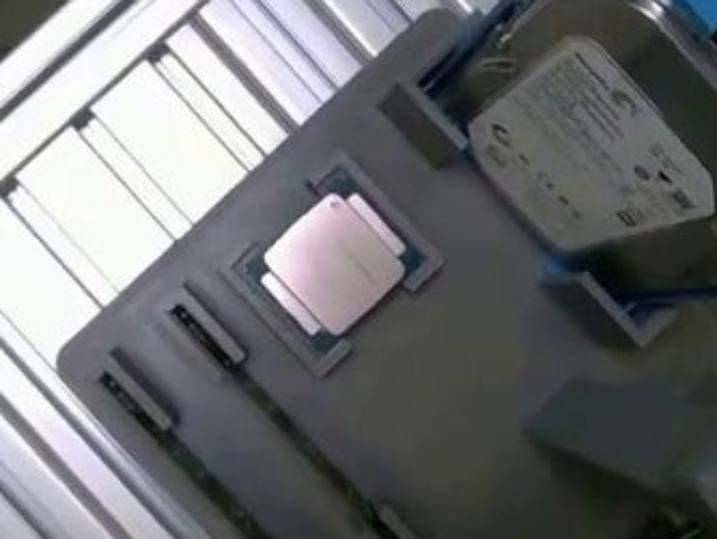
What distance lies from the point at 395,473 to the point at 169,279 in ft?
0.378

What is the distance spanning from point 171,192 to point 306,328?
76mm

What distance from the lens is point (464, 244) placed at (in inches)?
13.32

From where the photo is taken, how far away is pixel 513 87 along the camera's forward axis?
0.266m

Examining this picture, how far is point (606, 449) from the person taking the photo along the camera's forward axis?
10.50 inches

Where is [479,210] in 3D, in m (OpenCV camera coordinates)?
(0.046, -0.022, 0.340)

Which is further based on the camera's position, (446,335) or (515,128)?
(446,335)

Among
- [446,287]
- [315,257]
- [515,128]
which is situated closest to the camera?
[515,128]

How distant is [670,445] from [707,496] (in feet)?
0.088

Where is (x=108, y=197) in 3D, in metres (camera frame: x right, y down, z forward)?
(-0.098, -0.029, 0.326)

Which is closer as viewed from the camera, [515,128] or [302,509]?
[515,128]

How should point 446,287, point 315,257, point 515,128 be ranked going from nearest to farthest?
point 515,128
point 315,257
point 446,287

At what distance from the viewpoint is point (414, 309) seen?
0.334 m

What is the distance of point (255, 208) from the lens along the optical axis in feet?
1.073

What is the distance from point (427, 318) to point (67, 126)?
0.160m

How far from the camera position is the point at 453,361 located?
33.5 cm

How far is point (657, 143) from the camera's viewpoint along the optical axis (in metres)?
0.232

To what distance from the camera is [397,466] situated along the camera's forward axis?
330mm

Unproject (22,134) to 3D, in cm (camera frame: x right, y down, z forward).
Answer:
(-13.2, -5.3, 32.3)

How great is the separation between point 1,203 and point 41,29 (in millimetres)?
70

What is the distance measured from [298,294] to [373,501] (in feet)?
0.283

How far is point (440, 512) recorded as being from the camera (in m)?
0.331

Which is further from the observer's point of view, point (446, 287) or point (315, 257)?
point (446, 287)
